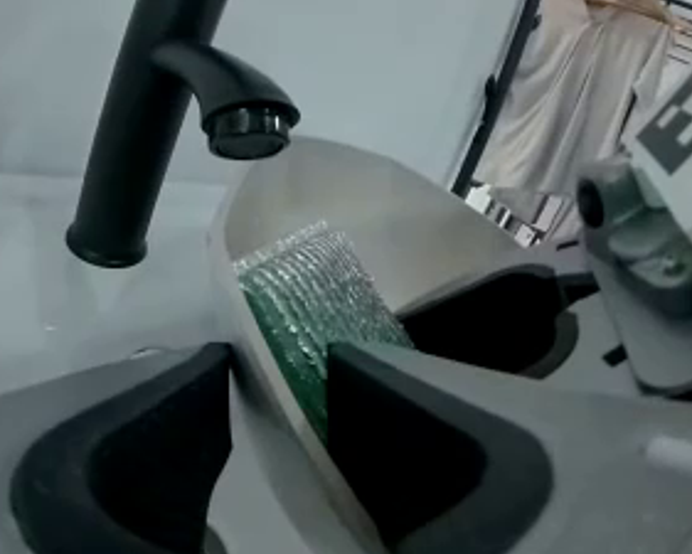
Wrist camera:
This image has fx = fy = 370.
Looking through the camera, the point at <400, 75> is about 414 millimeters away.
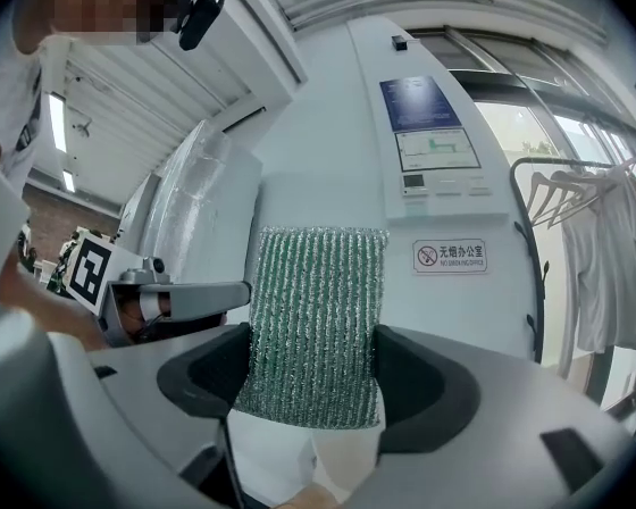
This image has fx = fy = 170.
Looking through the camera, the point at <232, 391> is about 64 millimeters away.
